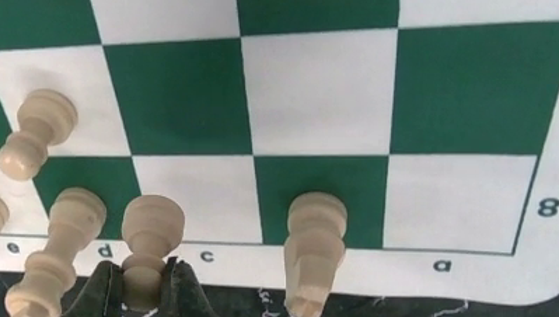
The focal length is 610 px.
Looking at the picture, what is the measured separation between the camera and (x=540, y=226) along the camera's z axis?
0.603 ft

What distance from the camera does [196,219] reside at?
195 millimetres

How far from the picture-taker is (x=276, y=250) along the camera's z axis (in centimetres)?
20.1

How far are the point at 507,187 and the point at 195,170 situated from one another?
0.087m

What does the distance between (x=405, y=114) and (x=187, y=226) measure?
7.8 cm

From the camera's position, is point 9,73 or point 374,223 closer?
point 9,73

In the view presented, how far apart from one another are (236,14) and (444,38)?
0.160ft

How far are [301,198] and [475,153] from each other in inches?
1.89

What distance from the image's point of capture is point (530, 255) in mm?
191

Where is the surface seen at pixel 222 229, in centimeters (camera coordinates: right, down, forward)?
(-1.9, 2.3, 19.7)

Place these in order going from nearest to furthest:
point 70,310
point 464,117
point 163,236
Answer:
point 70,310 < point 163,236 < point 464,117

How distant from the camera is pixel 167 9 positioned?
150 mm

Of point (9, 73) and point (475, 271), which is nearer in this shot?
point (9, 73)

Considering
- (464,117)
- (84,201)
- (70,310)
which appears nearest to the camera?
(70,310)

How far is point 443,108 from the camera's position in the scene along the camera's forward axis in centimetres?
16.2

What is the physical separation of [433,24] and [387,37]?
1.0 centimetres

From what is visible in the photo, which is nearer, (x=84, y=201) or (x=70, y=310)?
(x=70, y=310)

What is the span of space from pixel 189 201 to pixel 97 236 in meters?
0.033

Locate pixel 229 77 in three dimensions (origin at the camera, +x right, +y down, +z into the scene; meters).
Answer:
(-0.014, -0.021, 0.161)

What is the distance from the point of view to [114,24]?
15.4cm

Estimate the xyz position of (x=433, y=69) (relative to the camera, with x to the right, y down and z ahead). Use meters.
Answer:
(0.036, -0.021, 0.156)

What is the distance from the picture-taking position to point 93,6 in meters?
0.151

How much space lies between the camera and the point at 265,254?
203 mm
